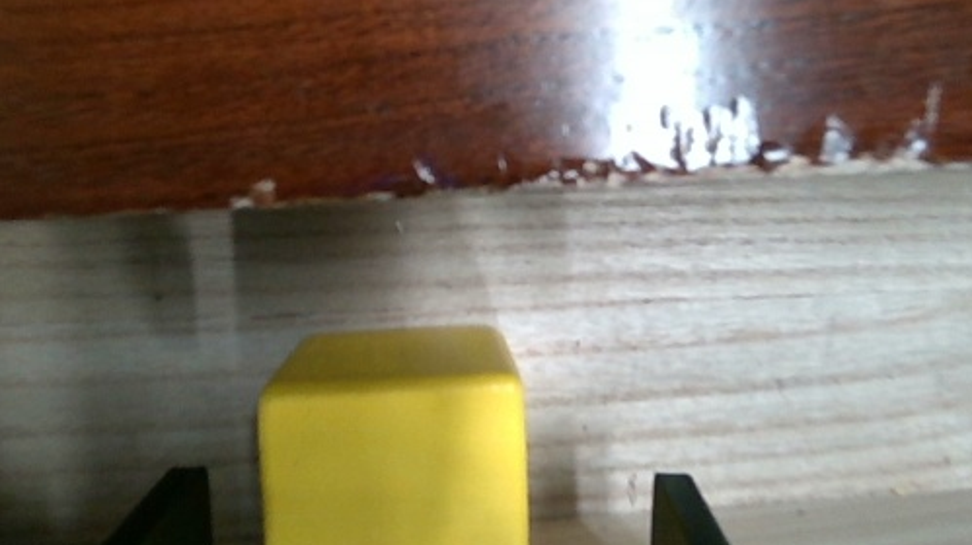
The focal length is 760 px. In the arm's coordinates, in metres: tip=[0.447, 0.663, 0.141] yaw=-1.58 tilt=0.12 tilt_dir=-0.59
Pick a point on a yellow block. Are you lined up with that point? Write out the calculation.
Yellow block: at (390, 429)
Going straight down, the gripper lands at: (438, 491)
Gap right in the image ≈ -0.008 m
Gap up in the image ≈ 0.021 m
Image right, in the arm's axes = (cos(yaw), sin(yaw)) = (cos(-1.58), sin(-1.58)) = (-0.009, -1.000)
Image up, in the arm's axes = (-sin(yaw), cos(yaw)) = (1.000, -0.009)
Move = gap right × image right + gap up × image up = -0.008 × (-0.009, -1.000) + 0.021 × (1.000, -0.009) = (0.021, 0.008) m
New position = tip + move = (0.447, 0.663) + (0.021, 0.008) = (0.468, 0.671) m
Length of the move = √(0.021² + 0.008²) = 0.022 m
Lined up (within 0.02 m)? 0.022 ≥ 0.02, so no
